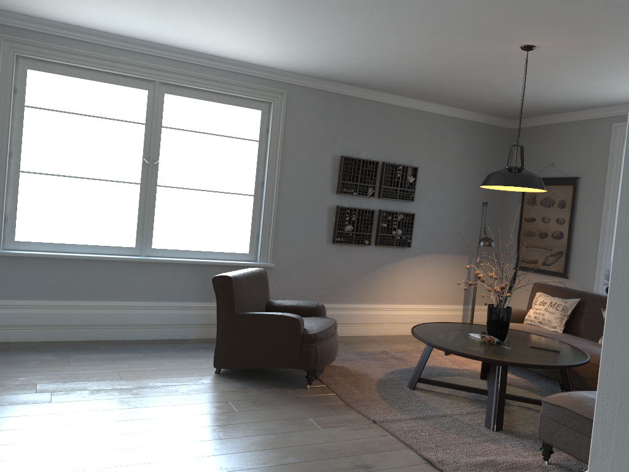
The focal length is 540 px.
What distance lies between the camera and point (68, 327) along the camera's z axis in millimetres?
4848

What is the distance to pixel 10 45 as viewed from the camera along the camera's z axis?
4516 millimetres

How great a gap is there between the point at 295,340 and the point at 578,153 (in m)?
4.05

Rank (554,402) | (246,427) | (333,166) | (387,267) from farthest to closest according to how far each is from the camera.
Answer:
(387,267), (333,166), (246,427), (554,402)

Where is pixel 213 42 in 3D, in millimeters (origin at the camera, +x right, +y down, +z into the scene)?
(-881, -1658, 4747)

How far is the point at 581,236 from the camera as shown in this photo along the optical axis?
5988 millimetres

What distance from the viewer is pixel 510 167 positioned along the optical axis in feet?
13.5

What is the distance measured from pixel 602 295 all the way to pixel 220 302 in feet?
11.6

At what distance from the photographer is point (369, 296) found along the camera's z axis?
6245mm

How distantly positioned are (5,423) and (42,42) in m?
3.14

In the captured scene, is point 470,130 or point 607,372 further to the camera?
point 470,130

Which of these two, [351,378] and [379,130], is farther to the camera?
[379,130]

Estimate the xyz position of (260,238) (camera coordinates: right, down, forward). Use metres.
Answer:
(-0.55, 0.06, 5.61)

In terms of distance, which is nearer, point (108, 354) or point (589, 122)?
point (108, 354)

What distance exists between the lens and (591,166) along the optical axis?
5.94 metres

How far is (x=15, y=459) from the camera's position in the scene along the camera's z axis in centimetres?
268

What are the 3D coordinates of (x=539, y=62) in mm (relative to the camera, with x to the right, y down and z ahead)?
(1842, -1391, 4458)

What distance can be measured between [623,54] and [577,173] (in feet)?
7.24

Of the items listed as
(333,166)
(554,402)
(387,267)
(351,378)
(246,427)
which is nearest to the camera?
(554,402)

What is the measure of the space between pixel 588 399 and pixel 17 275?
4.44 m

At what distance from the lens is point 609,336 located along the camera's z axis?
4.11 ft

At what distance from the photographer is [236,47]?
483cm

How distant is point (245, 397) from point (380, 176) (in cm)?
321
